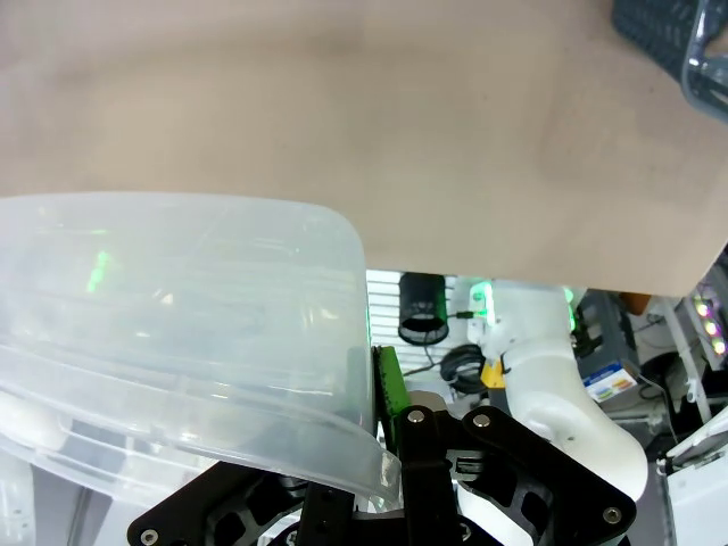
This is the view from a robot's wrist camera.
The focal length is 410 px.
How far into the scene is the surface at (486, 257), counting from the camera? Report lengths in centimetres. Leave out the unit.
44.8

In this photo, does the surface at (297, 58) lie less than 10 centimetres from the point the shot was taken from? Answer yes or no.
No.

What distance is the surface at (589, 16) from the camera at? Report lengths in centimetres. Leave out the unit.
24.5

